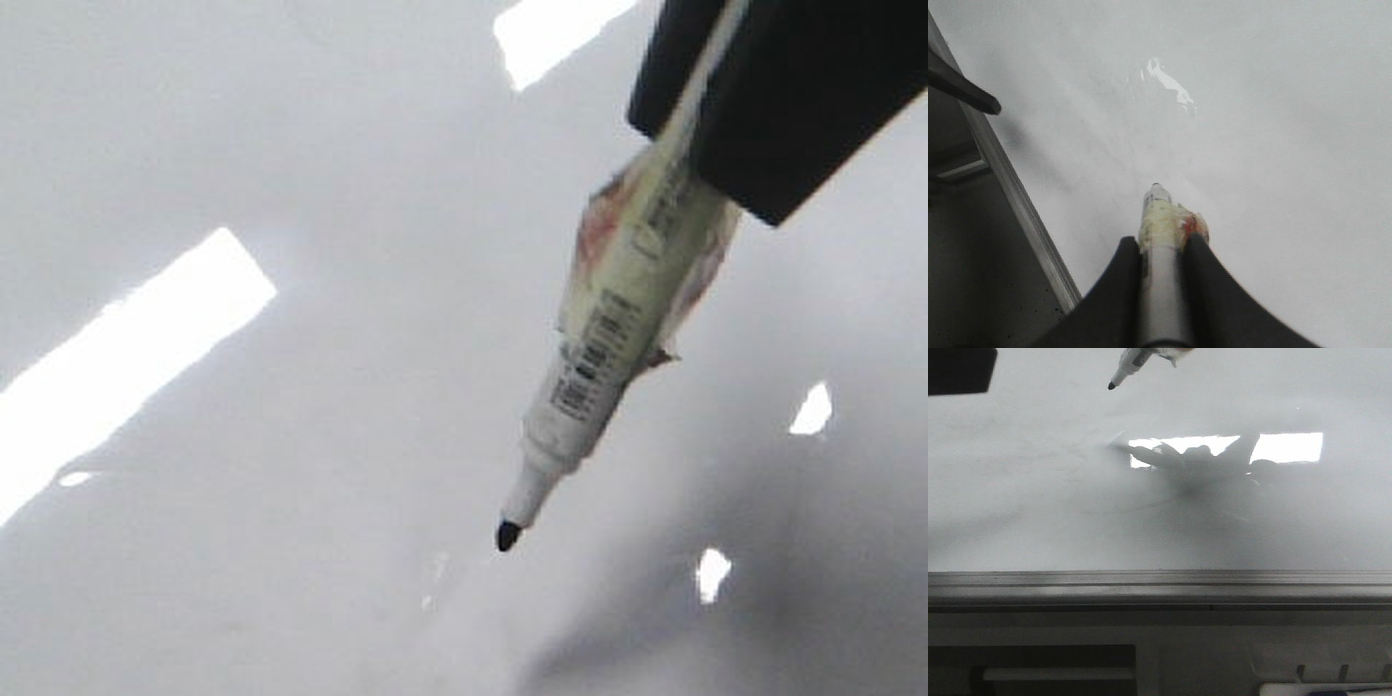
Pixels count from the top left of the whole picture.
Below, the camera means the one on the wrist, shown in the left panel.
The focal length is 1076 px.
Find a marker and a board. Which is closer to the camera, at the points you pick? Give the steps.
Marker: at (613, 353), depth: about 18.8 cm
Board: at (178, 659), depth: about 21.5 cm
Depths: 18.8 < 21.5
Answer: marker
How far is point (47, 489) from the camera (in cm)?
22.0
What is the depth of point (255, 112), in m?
0.280
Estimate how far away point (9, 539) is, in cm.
21.3
